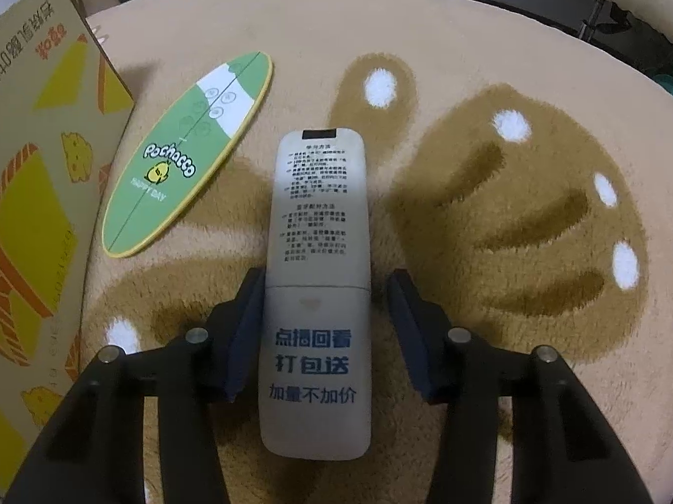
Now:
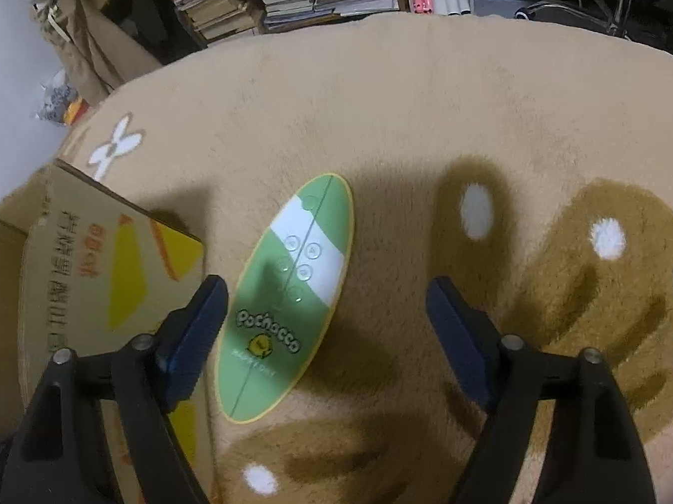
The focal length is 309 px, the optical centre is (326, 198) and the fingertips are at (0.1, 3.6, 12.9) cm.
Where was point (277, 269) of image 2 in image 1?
[193, 111]
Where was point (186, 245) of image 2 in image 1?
[121, 92]
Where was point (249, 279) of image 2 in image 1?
[165, 121]
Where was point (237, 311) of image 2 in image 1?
[147, 145]
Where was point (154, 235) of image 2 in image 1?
[99, 67]
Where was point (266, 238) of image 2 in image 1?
[190, 90]
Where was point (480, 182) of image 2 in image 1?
[387, 69]
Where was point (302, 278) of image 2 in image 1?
[213, 116]
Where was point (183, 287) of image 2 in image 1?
[106, 121]
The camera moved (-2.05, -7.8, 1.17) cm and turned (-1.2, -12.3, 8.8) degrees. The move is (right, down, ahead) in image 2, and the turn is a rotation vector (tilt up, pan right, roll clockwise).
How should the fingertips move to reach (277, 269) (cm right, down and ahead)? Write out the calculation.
In image 1: (193, 111)
Lens distortion: significant, but it mostly cancels in the depth
Corrected for the turn = (193, 111) rotated by (1.2, 12.3, -8.8) degrees = (254, 125)
Shift in y = 125 - 269 = -144 px
Pixels from centre = 125 - 198 = -73 px
Depth = (focal length * move down - pixels from centre * move ahead) / shift = (309 * (-7.8) - (-73) * 1.17) / (-144) = (-2410.2 - (-85.41)) / (-144) = -2324.79 / (-144) = 16.1 cm
Right of the camera = (x - centre x) * depth / focal length = (277 - 326) * 16.1 / 309 = -2.6 cm
Down from the camera = (y - centre y) * depth / focal length = (269 - 198) * 16.1 / 309 = 3.7 cm
From the fingertips = (right, down, depth) - fingertips = (-2.6, 3.7, 16.1) - (0.1, 3.6, 12.9) = (-2.7, 0.1, 3.2) cm
Between the fingers? no
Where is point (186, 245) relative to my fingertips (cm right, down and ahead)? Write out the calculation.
In image 1: (121, 92)
Lens distortion: too large to triangulate
Estimated depth: about 16.6 cm
Right of the camera: about -8.2 cm
Down from the camera: about 2.7 cm
From the fingertips = (right, down, depth) - fingertips = (-8.2, 2.7, 16.6) - (0.1, 3.6, 12.9) = (-8.3, -0.9, 3.7) cm
Between the fingers? no
